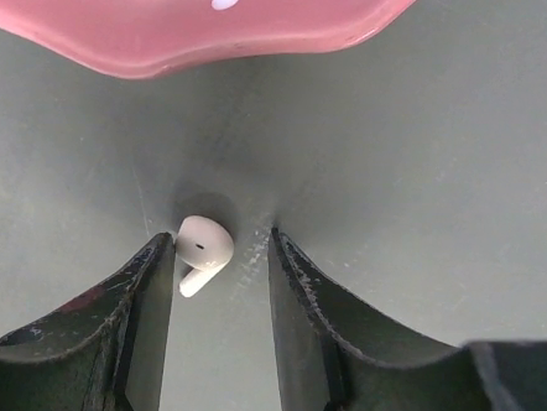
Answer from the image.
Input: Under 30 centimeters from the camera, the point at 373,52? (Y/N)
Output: Y
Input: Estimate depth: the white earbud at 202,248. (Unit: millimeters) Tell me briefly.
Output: The white earbud at 202,248 is at a depth of 148 millimeters.
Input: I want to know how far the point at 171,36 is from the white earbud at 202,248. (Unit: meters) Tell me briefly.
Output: The distance of the point at 171,36 from the white earbud at 202,248 is about 0.066 meters.
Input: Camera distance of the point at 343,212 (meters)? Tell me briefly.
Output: The depth of the point at 343,212 is 0.144 meters.
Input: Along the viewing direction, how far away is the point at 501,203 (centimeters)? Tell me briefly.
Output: The range from the camera to the point at 501,203 is 13.8 centimeters.
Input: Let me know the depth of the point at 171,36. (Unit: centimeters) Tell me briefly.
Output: The estimated depth of the point at 171,36 from the camera is 10.5 centimeters.
